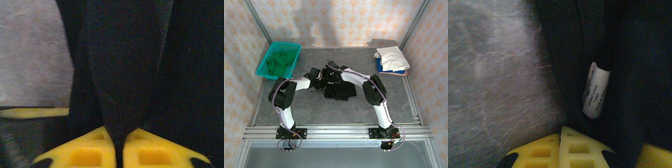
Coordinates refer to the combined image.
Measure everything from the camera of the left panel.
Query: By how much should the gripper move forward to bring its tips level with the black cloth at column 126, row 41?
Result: 20 mm.
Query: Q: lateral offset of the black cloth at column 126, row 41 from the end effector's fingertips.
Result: 2 mm to the right.
